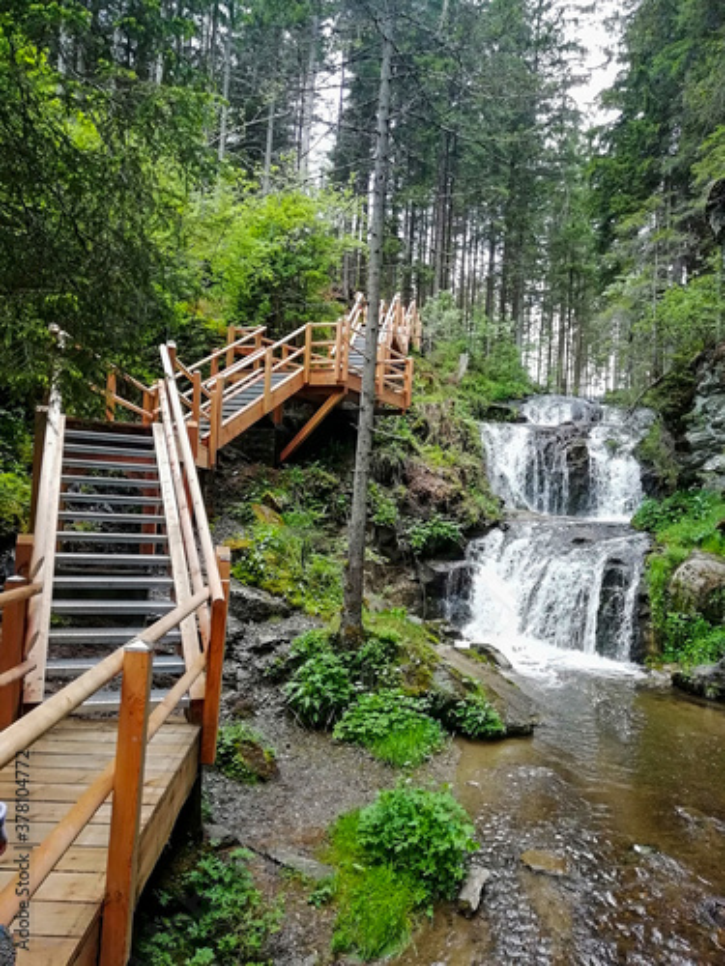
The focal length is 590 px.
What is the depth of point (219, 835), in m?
4.242
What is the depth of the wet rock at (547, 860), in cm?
468.8
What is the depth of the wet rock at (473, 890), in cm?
417.6
